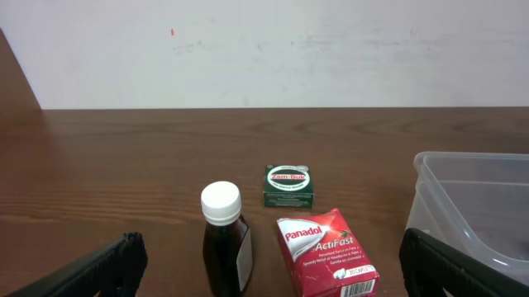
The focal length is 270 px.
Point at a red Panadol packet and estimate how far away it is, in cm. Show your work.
Pixel: (333, 271)
Edge pixels: (287, 263), (363, 250)
Apparent size = √((363 - 287)² + (263 - 250)²) = 77 px
True size ≈ 7.0 cm
Depth = focal length × true size / apparent size = 270 × 7.0 / 77 = 24.5 cm
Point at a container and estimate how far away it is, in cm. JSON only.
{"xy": [471, 201], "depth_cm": 27.7}
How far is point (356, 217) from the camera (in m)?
0.327
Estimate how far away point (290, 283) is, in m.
0.257
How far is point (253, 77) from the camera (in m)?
0.585
